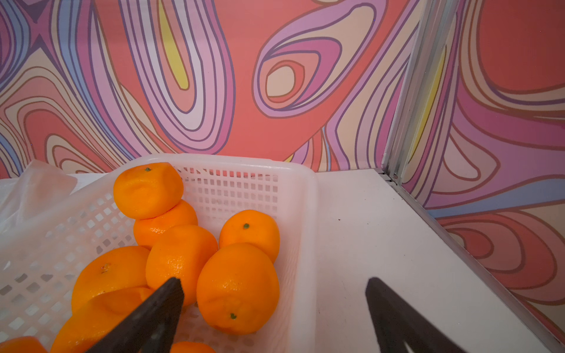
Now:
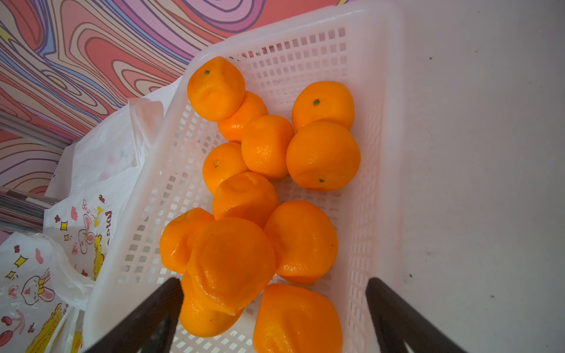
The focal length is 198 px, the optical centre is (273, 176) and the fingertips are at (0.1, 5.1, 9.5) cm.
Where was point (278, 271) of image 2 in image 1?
out of view
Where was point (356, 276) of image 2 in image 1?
out of view
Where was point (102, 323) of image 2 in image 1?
out of view
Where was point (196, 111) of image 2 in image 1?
[115, 202]
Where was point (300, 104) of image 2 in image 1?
[230, 225]
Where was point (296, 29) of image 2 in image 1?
[241, 165]
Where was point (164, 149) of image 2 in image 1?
[39, 232]
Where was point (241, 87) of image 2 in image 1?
[177, 194]
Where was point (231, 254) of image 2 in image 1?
out of view
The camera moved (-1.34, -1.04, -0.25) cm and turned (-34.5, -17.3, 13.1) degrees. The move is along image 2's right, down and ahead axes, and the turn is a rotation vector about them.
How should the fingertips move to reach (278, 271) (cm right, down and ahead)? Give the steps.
Same point in image 1: out of view, so can't triangulate
Estimated depth ≈ 17.9 cm
Right of the camera ≈ 0.5 cm
Down from the camera ≈ 8.1 cm
Offset = (right, down, depth) - fingertips = (0.5, 8.1, 17.9) - (0.1, 5.1, 9.5) = (0.4, 3.0, 8.4) cm
Would the fingertips close on that exact spot? no
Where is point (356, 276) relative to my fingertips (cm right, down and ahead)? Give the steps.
Same point in image 1: out of view, so can't triangulate
Estimated depth ≈ 15.3 cm
Right of the camera ≈ 6.5 cm
Down from the camera ≈ 7.3 cm
Offset = (right, down, depth) - fingertips = (6.5, 7.3, 15.3) - (0.1, 5.1, 9.5) = (6.4, 2.2, 5.8) cm
Would the fingertips close on that exact spot? no
